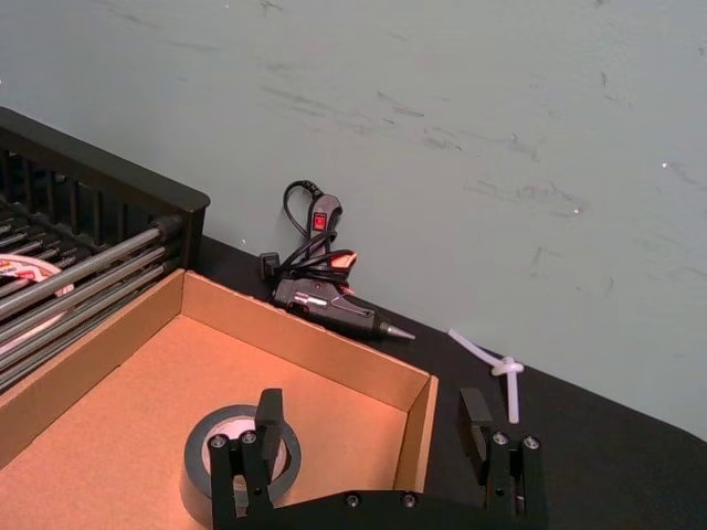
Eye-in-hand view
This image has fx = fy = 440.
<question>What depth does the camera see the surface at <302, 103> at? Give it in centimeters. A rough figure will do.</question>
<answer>~35cm</answer>
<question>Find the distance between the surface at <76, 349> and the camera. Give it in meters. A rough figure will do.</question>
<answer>~0.23m</answer>
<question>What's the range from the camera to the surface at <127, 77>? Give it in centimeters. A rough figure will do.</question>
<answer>~39cm</answer>
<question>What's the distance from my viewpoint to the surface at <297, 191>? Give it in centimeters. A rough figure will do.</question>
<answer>~39cm</answer>
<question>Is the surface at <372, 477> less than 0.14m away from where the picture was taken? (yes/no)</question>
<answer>no</answer>
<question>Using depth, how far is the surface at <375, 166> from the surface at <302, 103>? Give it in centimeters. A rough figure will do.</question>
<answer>~8cm</answer>
